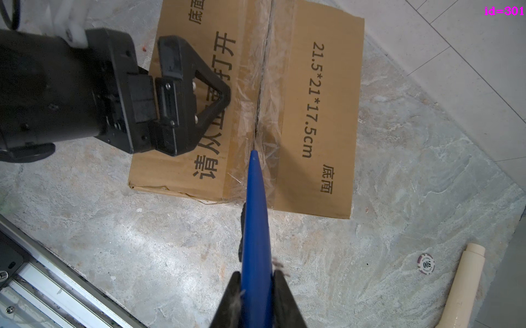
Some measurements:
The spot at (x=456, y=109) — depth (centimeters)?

~44.6 centimetres.

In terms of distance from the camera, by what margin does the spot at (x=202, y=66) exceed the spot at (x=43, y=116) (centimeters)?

~3.7 centimetres.

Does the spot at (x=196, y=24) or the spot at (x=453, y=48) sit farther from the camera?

The spot at (x=453, y=48).

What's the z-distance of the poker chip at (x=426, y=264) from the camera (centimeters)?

~39.7 centimetres.

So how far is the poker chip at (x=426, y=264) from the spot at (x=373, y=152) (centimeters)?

~25.2 centimetres.

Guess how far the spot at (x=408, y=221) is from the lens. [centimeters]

~40.2 centimetres.

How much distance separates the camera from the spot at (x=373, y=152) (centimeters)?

~40.4 centimetres.

